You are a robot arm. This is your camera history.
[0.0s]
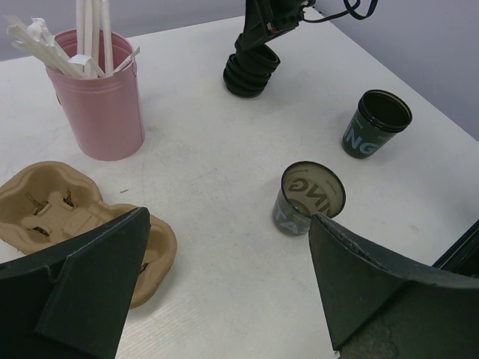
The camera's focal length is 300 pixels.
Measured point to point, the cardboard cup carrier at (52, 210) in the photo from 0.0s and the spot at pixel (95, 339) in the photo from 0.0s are 13.1 inches apart.
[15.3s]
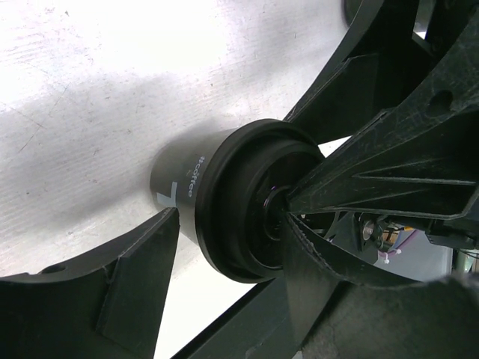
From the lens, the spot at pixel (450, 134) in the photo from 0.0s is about 25.7 inches away.
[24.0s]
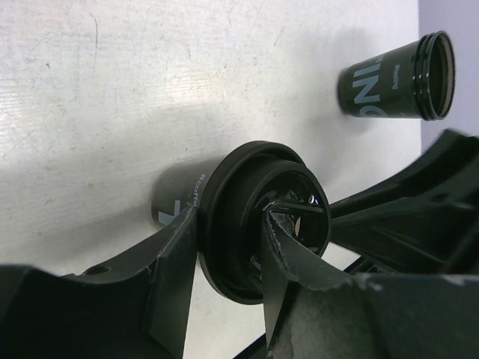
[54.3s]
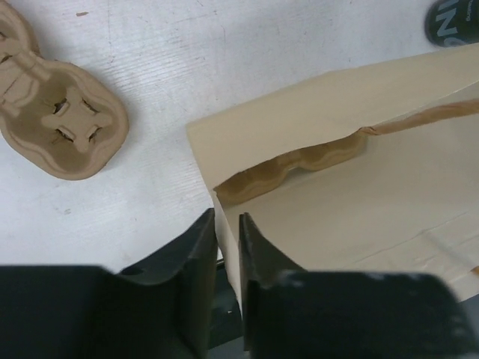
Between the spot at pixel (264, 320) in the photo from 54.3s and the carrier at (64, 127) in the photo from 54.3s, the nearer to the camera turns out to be the spot at pixel (264, 320) in the photo from 54.3s.
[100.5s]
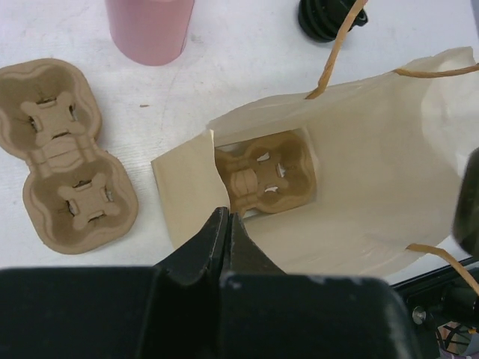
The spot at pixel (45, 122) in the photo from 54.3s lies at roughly 12.7 inches from the camera.
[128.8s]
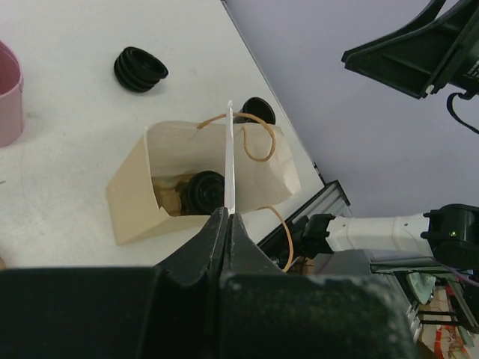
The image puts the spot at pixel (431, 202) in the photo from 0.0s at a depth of 21.0 inches.
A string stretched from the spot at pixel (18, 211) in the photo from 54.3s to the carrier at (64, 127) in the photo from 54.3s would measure 5.0 inches.
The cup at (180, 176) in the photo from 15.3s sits 6.5 inches from the camera.
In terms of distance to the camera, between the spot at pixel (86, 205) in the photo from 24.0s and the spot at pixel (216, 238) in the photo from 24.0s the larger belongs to the spot at pixel (86, 205) in the photo from 24.0s.
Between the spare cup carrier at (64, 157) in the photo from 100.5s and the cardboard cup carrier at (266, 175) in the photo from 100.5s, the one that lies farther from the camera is the cardboard cup carrier.
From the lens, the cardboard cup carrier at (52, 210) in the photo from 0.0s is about 14.6 inches away.
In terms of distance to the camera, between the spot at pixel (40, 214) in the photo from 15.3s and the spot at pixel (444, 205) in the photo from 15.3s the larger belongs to the spot at pixel (40, 214) in the photo from 15.3s.
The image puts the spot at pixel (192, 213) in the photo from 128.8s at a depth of 20.7 inches.
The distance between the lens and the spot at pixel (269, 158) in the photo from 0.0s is 20.5 inches.
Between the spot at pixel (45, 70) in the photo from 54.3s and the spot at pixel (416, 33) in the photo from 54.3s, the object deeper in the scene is the spot at pixel (416, 33) in the photo from 54.3s.
